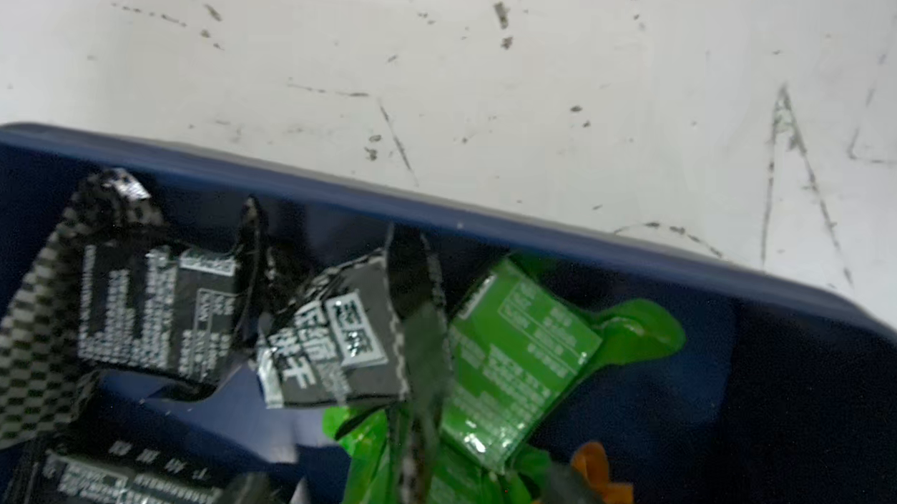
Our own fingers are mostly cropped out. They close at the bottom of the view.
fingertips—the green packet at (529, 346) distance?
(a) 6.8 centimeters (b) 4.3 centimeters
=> b
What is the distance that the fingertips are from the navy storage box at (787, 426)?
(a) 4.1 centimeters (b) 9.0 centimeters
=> b
